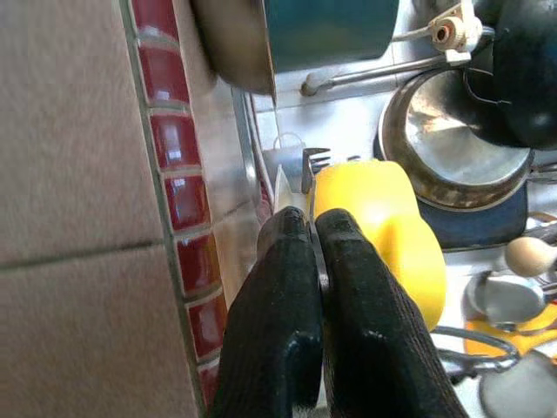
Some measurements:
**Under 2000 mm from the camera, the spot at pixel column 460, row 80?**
Yes.

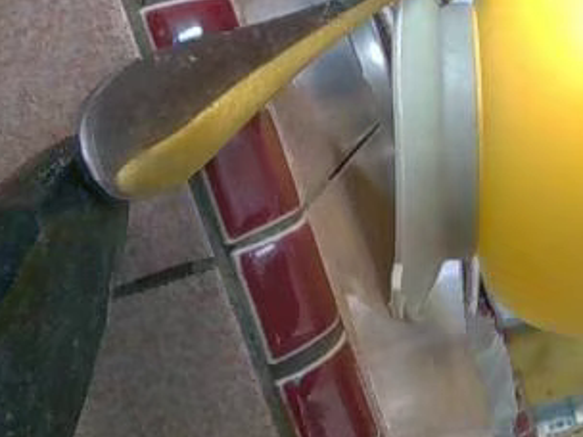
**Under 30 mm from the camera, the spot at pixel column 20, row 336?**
No.

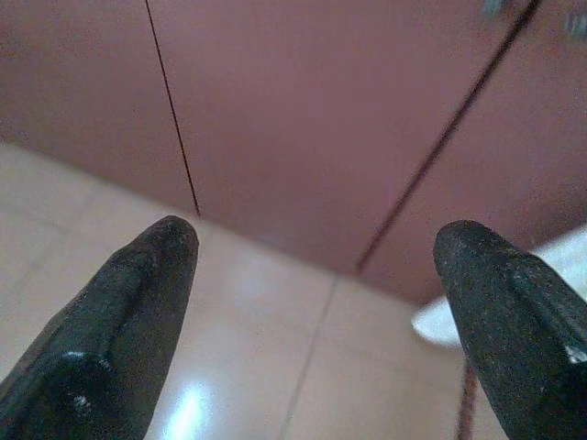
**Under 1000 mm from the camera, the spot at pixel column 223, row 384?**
Yes.

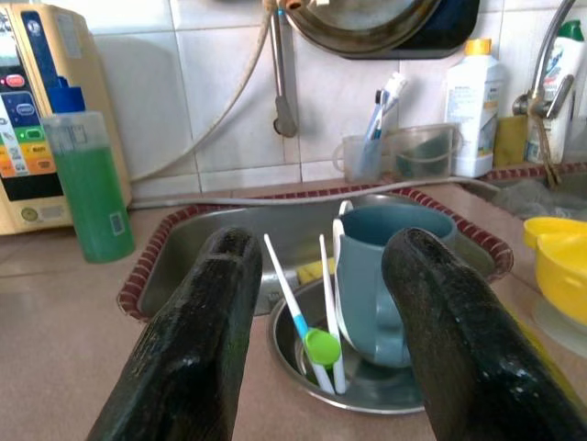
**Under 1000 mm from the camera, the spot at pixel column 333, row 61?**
Yes.

